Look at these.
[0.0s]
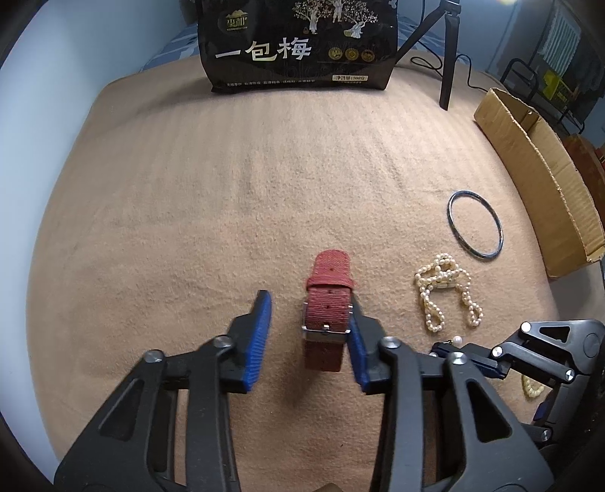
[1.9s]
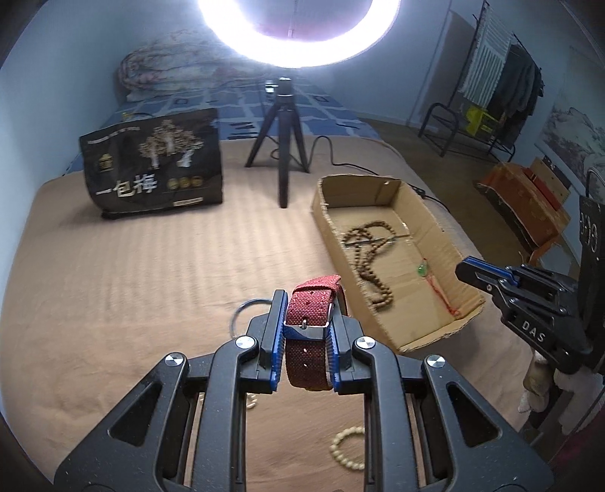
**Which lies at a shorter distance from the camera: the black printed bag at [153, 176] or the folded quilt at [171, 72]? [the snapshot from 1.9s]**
black printed bag

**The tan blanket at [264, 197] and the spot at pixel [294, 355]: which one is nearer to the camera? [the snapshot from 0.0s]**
spot at pixel [294, 355]

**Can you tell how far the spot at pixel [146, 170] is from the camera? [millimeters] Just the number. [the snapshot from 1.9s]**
277

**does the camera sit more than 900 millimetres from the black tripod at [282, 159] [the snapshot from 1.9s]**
nope

